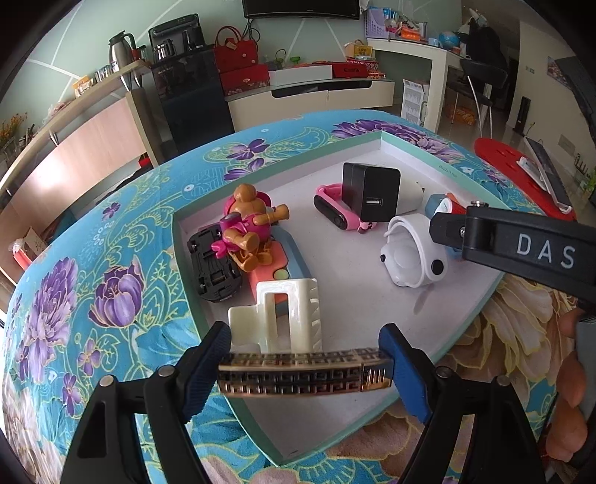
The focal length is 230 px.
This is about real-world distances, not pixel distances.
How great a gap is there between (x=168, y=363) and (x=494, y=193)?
1.328 ft

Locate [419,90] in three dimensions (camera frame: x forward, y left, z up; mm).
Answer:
(1119, -831, 1220)

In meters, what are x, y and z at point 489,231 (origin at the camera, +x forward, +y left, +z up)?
(0.060, -0.066, 0.011)

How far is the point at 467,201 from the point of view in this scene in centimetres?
20.9

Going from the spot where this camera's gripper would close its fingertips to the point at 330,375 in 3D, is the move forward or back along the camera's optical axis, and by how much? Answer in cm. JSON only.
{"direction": "back", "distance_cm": 4.4}

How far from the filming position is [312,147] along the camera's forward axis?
30.2 centimetres

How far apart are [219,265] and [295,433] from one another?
12.7cm

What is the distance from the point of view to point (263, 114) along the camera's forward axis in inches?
43.94

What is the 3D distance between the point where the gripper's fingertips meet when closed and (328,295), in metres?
0.039

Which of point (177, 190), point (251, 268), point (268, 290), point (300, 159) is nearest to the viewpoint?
point (268, 290)

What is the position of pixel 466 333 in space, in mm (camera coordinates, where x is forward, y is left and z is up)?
(132, -121, -53)

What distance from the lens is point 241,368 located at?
86 mm

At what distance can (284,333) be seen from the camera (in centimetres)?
14.0

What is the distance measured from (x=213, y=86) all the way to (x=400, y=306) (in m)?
1.258

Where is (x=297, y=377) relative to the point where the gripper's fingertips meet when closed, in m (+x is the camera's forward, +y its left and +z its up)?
(-0.044, 0.002, -0.013)

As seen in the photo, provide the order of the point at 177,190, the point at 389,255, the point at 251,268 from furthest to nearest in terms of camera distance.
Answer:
the point at 177,190 → the point at 389,255 → the point at 251,268

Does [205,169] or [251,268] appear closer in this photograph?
[251,268]

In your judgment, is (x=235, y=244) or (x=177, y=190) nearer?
(x=235, y=244)

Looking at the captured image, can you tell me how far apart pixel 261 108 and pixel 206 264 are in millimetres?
1283

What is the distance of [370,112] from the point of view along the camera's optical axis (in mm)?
400

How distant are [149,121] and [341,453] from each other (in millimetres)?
1337

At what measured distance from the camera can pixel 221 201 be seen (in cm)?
22.4

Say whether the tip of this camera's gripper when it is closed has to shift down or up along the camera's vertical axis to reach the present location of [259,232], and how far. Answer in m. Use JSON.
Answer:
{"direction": "up", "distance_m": 0.056}

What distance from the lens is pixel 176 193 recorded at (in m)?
0.268

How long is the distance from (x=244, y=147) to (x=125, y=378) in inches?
13.45

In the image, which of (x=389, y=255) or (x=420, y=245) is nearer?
(x=420, y=245)

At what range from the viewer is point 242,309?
125 mm
